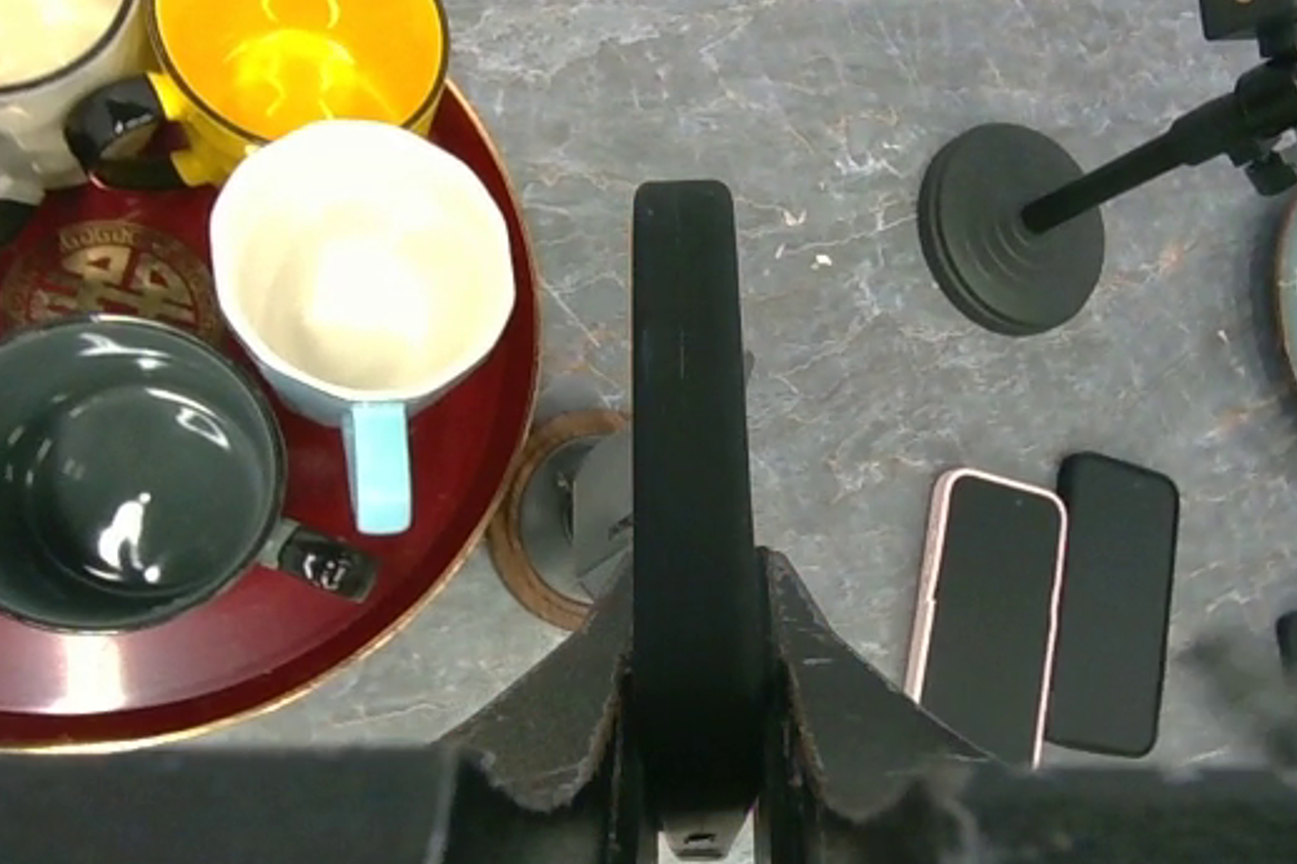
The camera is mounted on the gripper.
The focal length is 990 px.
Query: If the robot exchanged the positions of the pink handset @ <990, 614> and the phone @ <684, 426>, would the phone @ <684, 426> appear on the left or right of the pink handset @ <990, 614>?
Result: right
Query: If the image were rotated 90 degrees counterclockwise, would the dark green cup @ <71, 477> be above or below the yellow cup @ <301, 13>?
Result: below
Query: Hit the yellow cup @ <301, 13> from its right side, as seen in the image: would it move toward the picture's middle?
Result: no
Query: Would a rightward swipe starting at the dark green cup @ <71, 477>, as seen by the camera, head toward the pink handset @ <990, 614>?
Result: yes
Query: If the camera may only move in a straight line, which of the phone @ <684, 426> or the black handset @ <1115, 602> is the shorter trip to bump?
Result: the phone
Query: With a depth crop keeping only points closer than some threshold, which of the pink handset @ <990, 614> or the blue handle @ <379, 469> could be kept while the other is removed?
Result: the blue handle
